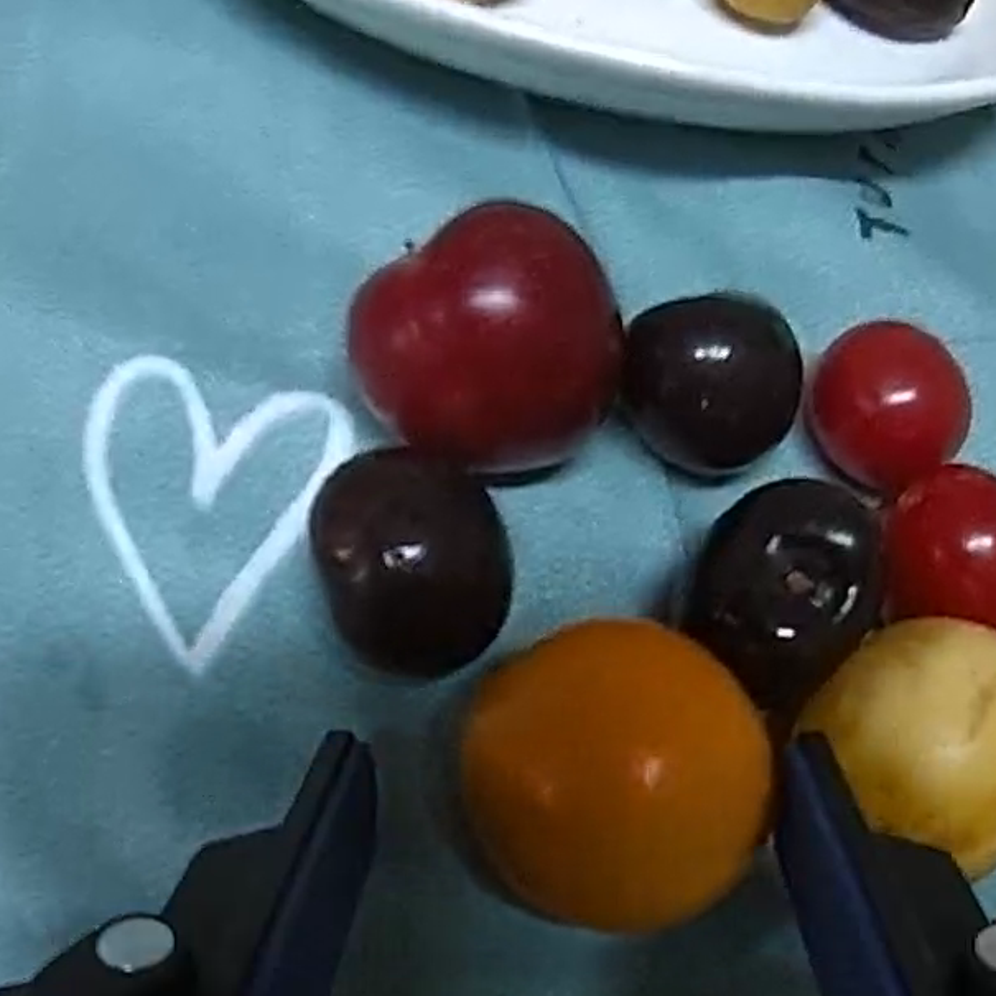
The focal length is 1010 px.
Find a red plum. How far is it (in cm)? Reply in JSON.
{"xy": [484, 333], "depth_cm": 13.3}
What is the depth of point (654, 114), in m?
0.18
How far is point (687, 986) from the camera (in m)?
0.13
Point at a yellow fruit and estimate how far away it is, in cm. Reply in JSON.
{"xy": [934, 736], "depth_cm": 11.7}
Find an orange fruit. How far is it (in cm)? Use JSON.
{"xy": [616, 769], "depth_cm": 10.9}
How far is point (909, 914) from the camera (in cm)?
8.3
